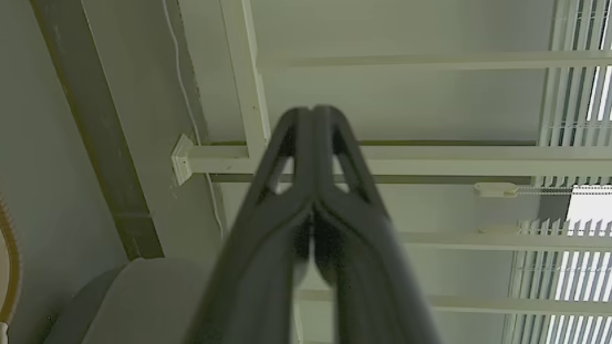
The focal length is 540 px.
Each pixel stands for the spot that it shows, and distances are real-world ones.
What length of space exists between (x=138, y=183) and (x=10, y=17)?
32.8 cm

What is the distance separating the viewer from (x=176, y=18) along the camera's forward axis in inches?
40.07

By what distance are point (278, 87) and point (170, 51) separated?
0.865ft

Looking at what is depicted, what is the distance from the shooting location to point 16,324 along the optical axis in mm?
689

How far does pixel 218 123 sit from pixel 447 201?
546 mm

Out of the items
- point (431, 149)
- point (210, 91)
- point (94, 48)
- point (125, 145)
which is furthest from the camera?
point (210, 91)

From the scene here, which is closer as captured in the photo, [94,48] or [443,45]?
[94,48]

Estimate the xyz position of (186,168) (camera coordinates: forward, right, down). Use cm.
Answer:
(102.2, -22.6, -0.8)

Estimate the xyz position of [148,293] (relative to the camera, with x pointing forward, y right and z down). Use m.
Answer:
(0.717, -0.203, 0.156)

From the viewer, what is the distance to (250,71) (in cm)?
86.1

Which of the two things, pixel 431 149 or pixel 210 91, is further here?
pixel 210 91

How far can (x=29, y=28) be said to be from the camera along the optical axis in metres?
0.68

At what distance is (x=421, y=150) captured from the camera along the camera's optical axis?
979 mm

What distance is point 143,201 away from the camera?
2.954 ft

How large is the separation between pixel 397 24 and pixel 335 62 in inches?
10.37

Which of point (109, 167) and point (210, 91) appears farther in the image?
point (210, 91)

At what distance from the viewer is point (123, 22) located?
31.31 inches

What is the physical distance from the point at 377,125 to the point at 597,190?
44.6 cm

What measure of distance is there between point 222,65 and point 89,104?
0.39 metres

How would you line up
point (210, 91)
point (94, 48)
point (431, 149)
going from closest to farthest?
point (94, 48), point (431, 149), point (210, 91)

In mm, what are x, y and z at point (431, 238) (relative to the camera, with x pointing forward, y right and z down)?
(1107, 248, 129)

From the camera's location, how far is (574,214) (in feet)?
3.56

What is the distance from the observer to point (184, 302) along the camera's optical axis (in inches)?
27.86
